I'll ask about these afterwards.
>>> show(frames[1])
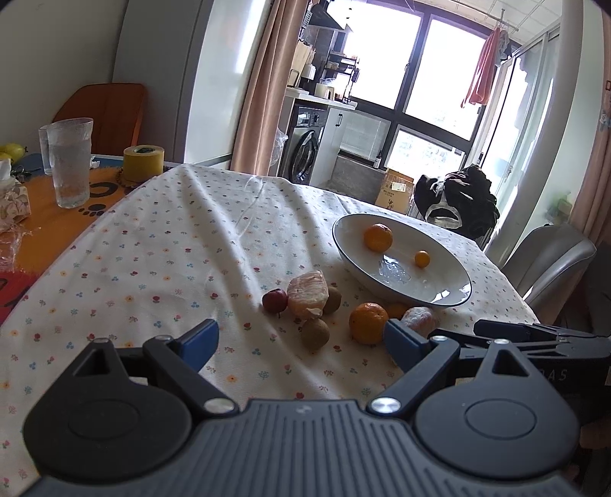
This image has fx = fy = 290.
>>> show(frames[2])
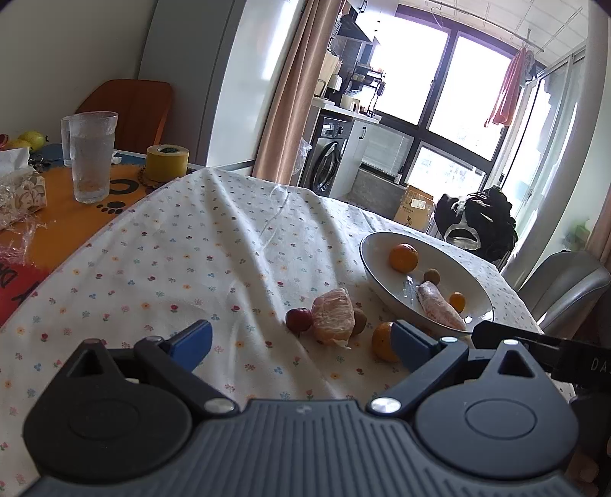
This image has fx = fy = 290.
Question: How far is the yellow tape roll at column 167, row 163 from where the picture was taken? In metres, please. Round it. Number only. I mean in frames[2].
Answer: 0.4

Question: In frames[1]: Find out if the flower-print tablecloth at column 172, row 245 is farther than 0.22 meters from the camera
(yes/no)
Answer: Yes

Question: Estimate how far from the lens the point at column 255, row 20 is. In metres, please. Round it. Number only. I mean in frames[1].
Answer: 0.8

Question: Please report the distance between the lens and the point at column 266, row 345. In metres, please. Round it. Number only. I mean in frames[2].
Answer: 0.2

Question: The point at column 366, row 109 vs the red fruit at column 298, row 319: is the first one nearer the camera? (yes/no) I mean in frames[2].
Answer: No

